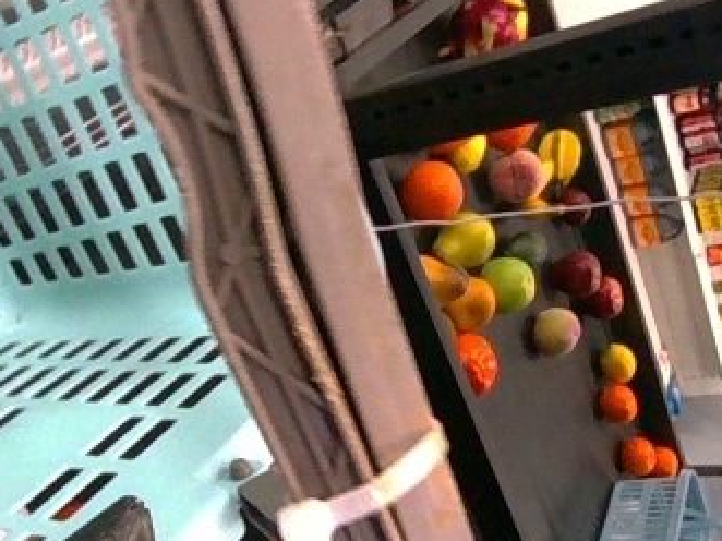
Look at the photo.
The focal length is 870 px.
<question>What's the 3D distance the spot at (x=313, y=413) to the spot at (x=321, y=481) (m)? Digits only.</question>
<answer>0.011</answer>
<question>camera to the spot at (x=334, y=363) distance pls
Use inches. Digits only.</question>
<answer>5.0</answer>
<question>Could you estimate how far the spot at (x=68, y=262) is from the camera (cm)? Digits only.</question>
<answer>39.2</answer>
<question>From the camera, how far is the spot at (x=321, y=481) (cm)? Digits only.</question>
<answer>12.9</answer>
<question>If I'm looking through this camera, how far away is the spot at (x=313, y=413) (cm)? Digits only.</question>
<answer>12.6</answer>
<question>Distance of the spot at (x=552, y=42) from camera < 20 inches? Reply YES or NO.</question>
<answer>NO</answer>
